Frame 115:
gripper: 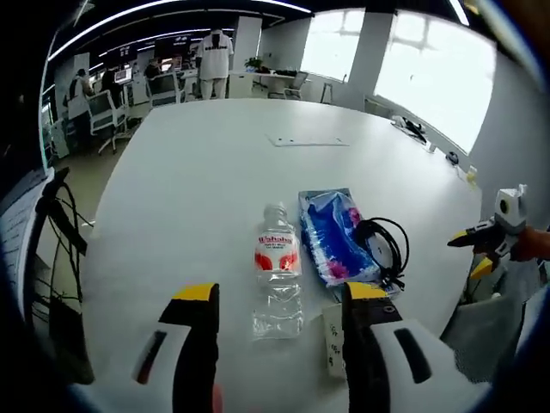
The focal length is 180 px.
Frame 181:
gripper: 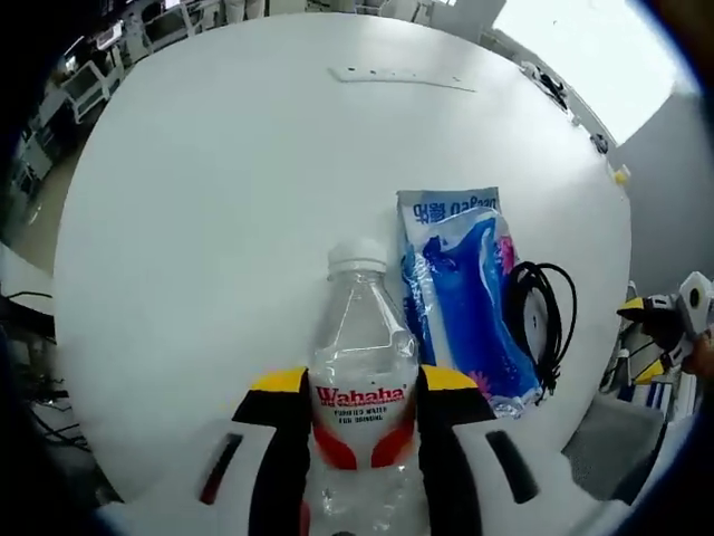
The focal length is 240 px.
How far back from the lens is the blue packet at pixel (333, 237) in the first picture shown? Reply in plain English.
Somewhere near 243 millimeters.

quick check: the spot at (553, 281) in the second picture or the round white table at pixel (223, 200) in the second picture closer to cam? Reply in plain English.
That's the round white table at pixel (223, 200) in the second picture.

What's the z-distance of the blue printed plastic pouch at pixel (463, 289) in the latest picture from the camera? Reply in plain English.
Depth: 146 millimeters.

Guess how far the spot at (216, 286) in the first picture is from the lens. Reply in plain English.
Approximately 106 millimeters.

